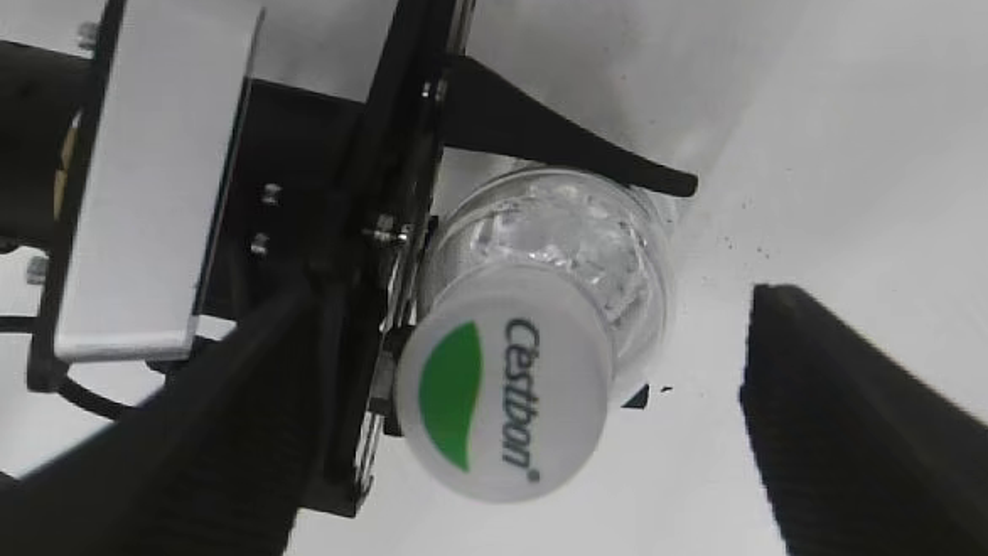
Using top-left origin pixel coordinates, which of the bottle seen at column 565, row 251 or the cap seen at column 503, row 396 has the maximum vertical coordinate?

the cap

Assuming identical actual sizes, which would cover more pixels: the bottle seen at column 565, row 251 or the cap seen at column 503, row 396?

the cap

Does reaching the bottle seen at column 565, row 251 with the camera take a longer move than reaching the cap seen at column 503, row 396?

yes

